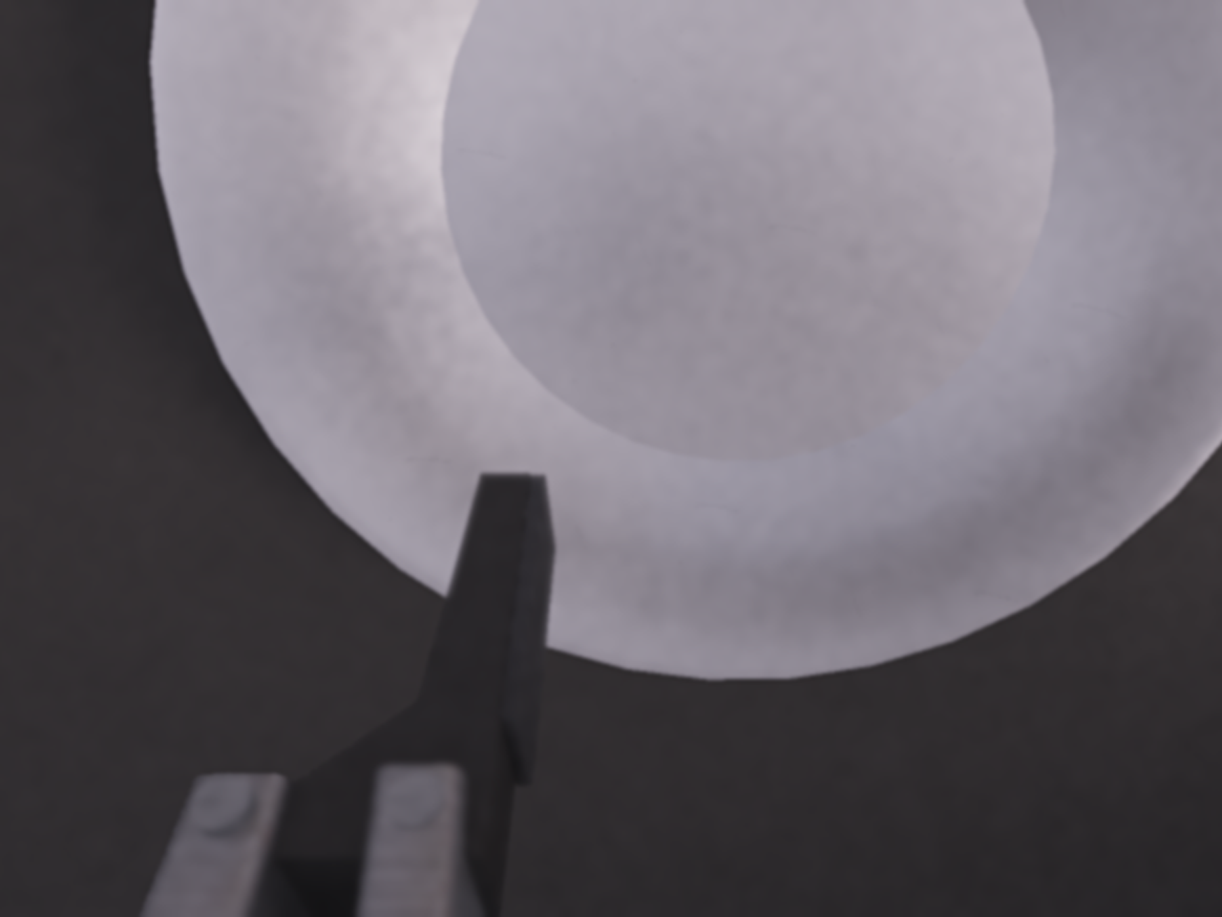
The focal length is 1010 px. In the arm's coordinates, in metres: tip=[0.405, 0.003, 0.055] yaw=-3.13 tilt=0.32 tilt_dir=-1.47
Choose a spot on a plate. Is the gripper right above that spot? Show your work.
Plate: at (757, 283)
Spot straight below the gripper: (840, 328)
Offset right in the image ≈ -0.015 m
Offset up in the image ≈ 0.008 m
Image right, in the arm's axes = (cos(yaw), sin(yaw)) = (cos(-3.13), sin(-3.13)) = (-1.000, -0.012)
Image up, in the arm's axes = (-sin(yaw), cos(yaw)) = (0.012, -1.000)
Move = offset right * image right + offset up * image up = -0.015 * (-1.000, -0.012) + 0.008 * (0.012, -1.000) = (0.015, -0.008) m
Target = tip + move = (0.405, 0.003) + (0.015, -0.008) = (0.420, -0.005) m
Distance to move = sqrt(0.015^2 + (-0.008)^2) = 0.017 m
Lined up (within 0.02 m)? 0.017 < 0.02, so yes
